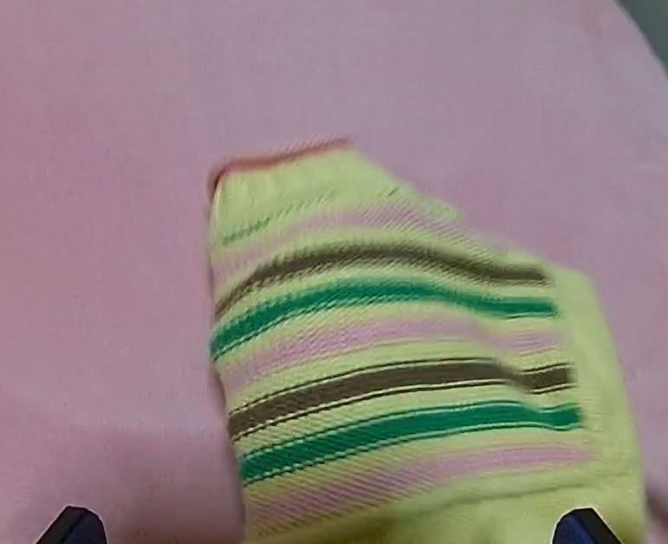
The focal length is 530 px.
> What is the depth value of the spot at [118, 125]?
0.236 metres
> What is the depth value of the spot at [131, 134]?
0.235 metres
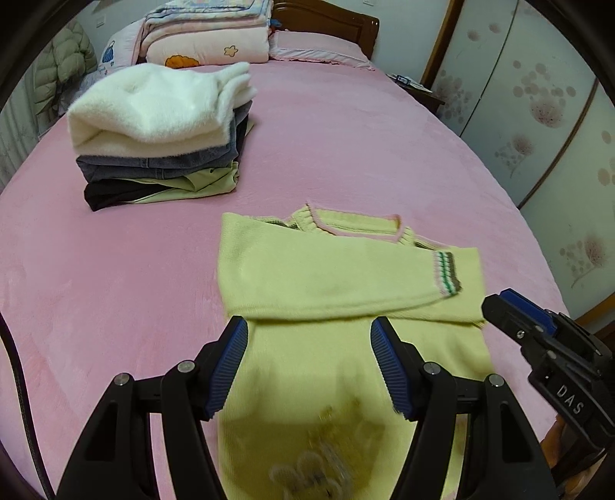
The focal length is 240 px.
> What is the depth value of the spot at [325, 351]?
0.199 metres
> What is the depth value of the spot at [243, 72]?
0.302 metres
